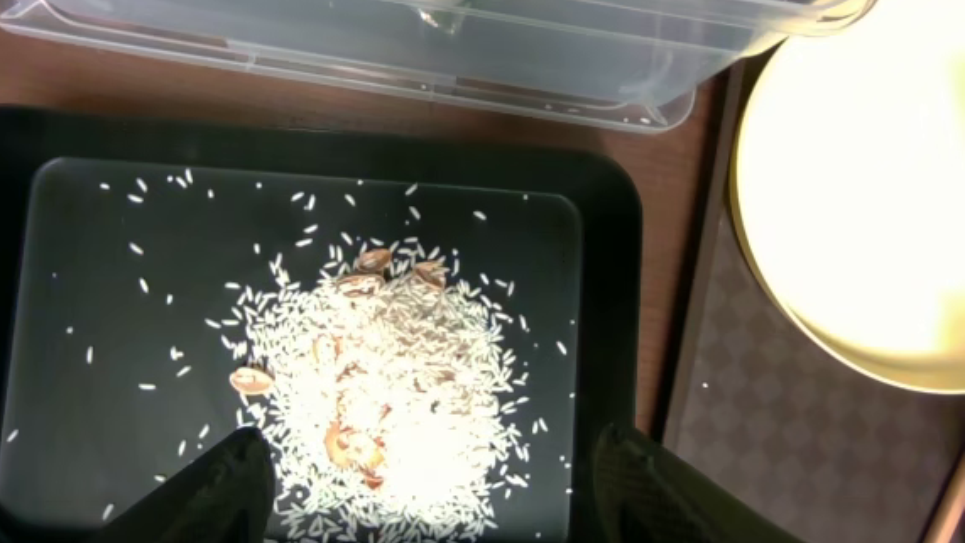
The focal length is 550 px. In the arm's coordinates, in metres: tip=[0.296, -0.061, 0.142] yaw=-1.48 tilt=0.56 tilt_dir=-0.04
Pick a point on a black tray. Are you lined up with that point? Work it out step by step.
Black tray: pixel (24, 159)
Going straight down, the gripper lands at: (397, 370)
Gap right in the picture ≈ -0.160 m
Gap up in the picture ≈ 0.087 m
Picture right, in the arm's axes = (cos(yaw), sin(yaw)) = (cos(-1.48), sin(-1.48)) = (0.091, -0.996)
Picture up, in the arm's axes = (-sin(yaw), cos(yaw)) = (0.996, 0.091)
Move = gap right × picture right + gap up × picture up = -0.160 × (0.091, -0.996) + 0.087 × (0.996, 0.091) = (0.072, 0.167) m
Target = tip + move = (0.296, -0.061) + (0.072, 0.167) = (0.368, 0.106) m
Length of the move = √(0.072² + 0.167²) = 0.182 m
Lined up (within 0.02 m)? 0.182 ≥ 0.02, so no
